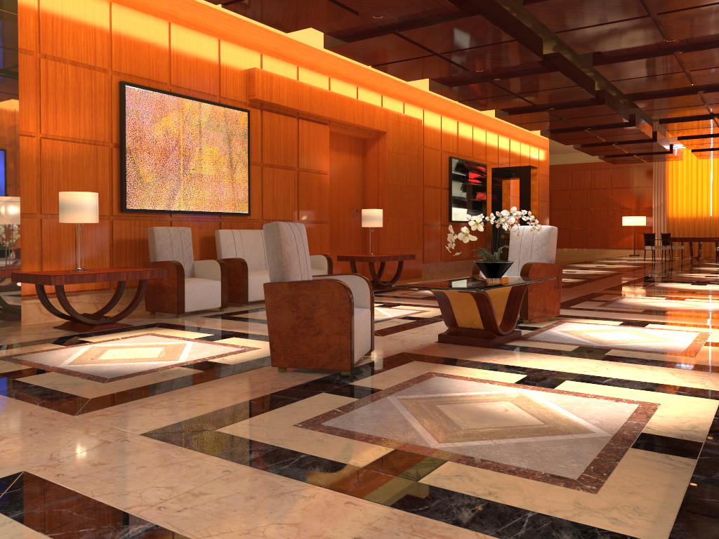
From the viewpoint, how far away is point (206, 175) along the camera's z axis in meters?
7.92

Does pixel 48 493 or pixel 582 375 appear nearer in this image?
pixel 48 493

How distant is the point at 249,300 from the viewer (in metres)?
7.57

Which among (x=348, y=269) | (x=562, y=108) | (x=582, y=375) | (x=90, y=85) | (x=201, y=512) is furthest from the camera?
(x=562, y=108)

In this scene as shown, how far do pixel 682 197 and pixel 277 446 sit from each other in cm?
2422

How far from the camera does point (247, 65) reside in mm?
8581

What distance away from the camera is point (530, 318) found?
6.08 m

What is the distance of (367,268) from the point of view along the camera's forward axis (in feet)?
38.0

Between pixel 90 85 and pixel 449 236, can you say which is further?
pixel 90 85

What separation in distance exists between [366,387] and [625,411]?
53.7 inches

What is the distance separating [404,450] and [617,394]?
1503 millimetres

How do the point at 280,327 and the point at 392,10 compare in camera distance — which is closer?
the point at 280,327

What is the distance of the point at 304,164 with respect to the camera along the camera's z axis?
31.6 ft

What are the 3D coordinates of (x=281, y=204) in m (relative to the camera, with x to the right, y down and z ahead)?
(-1.15, -0.59, 9.19)

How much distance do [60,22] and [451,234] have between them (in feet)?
14.9

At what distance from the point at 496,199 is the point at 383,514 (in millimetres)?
13843

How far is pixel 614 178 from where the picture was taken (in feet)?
80.9

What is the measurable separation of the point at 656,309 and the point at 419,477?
231 inches

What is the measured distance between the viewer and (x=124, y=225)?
6999 mm

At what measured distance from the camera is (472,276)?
5.63m

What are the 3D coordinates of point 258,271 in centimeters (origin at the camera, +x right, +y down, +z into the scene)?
(-129, 35, 790)

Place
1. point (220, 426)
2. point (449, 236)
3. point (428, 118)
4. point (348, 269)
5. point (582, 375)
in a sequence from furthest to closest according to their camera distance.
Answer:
point (428, 118), point (348, 269), point (449, 236), point (582, 375), point (220, 426)

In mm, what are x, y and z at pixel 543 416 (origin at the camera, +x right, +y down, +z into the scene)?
(889, 830, 3001)
